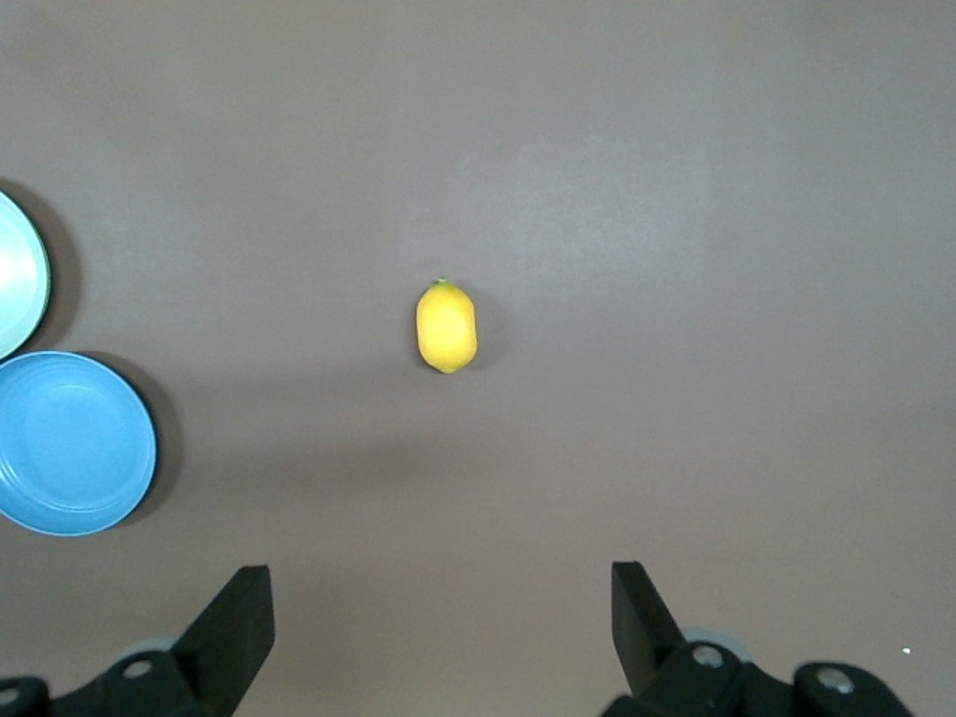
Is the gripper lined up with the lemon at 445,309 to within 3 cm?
no
